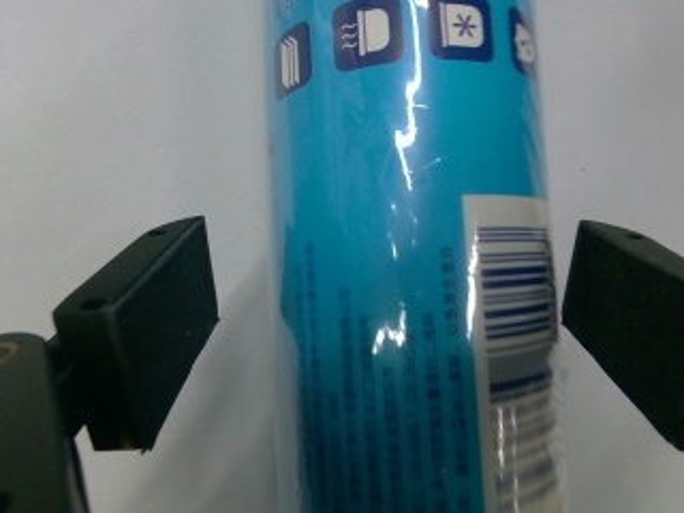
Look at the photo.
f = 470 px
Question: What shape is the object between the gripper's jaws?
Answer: It looks like a long cylinder with a rounded surface.

Question: Answer this for the image: the spot at (261, 358) closer to the camera than the spot at (533, 462)?
Answer: No.

Question: Tell me how far into the scene the tube at pixel (409, 214) sits, measured from the camera. Give it in cm. No need to be exact. Number only.
Answer: 8

Question: What's the camera's distance to the spot at (603, 33)? Give it in cm. No need to be exact. Number only.
Answer: 14

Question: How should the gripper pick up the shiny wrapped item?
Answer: Close the jaws gently and evenly on both of its sides, since the glossy plastic wrap may be slippery or tear.

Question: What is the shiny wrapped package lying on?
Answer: A plain whitish surface

